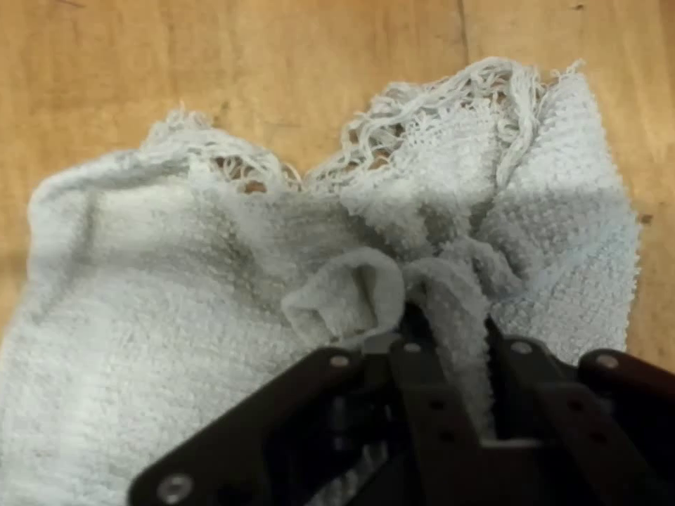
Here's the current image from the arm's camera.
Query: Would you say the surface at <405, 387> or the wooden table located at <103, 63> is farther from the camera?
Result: The more distant is the wooden table located at <103, 63>.
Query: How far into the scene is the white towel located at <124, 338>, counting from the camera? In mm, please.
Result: Somewhere near 160 mm.
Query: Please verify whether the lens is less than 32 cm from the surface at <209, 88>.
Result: yep
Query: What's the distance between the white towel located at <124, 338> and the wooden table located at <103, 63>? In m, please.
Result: Just about 0.092 m.
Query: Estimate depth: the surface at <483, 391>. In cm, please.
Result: About 13.5 cm.
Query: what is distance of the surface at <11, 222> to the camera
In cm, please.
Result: About 17.2 cm from the camera.
